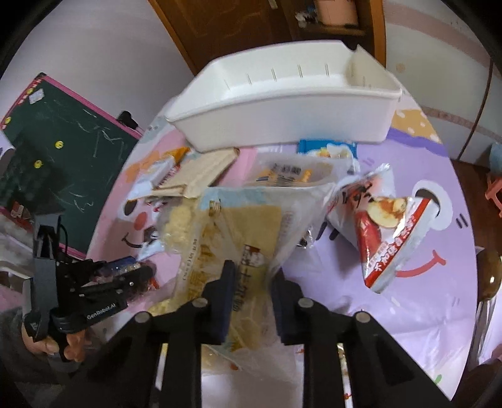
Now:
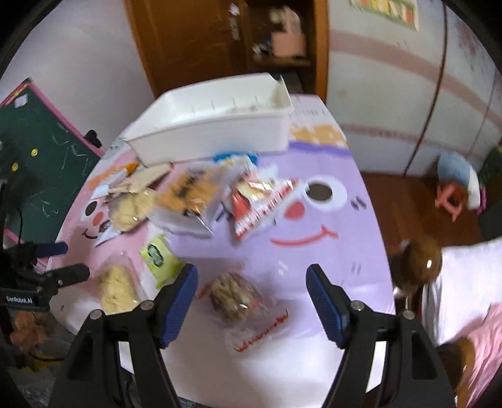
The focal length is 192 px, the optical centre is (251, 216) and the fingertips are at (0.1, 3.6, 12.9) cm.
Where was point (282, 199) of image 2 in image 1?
[415, 227]
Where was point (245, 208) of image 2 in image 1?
[374, 238]
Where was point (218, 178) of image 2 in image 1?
[321, 181]
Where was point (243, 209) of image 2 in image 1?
[373, 239]
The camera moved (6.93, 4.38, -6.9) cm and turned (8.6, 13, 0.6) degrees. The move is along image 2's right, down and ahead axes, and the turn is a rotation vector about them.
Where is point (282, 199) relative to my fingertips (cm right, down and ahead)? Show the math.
In image 1: (415, 227)
Lens distortion: too large to triangulate
Depth by eye ~ 20.3 cm
Right of the camera = (x - centre x) * depth / focal length = (282 - 251) * 20.3 / 192 = 3.3 cm
Down from the camera = (y - centre y) * depth / focal length = (199 - 216) * 20.3 / 192 = -1.8 cm
From the fingertips = (right, down, depth) - fingertips = (3.3, -1.8, 20.3) - (0.1, 3.6, 12.9) = (3.2, -5.4, 7.4) cm
Between the fingers? no
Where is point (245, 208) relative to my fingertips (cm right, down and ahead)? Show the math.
In image 1: (374, 238)
Lens distortion: too large to triangulate
Depth by eye ~ 20.2 cm
Right of the camera = (x - centre x) * depth / focal length = (245 - 251) * 20.2 / 192 = -0.6 cm
Down from the camera = (y - centre y) * depth / focal length = (208 - 216) * 20.2 / 192 = -0.8 cm
From the fingertips = (right, down, depth) - fingertips = (-0.6, -0.8, 20.2) - (0.1, 3.6, 12.9) = (-0.7, -4.4, 7.3) cm
Between the fingers? no
